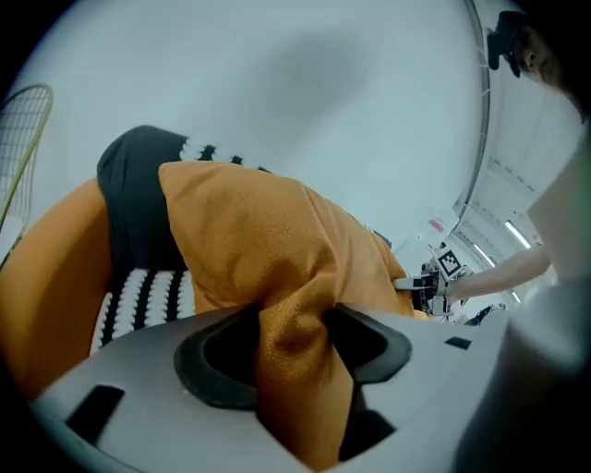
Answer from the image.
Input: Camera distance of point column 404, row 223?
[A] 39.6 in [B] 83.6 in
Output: [A]
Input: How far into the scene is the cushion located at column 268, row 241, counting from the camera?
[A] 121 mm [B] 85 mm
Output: [B]
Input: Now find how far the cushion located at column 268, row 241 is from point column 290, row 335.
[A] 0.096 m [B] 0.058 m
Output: [B]
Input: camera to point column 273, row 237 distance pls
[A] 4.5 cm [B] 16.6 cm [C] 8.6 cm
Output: [C]
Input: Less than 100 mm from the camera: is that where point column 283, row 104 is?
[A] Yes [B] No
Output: [B]
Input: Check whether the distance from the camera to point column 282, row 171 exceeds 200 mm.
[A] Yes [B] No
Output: [A]
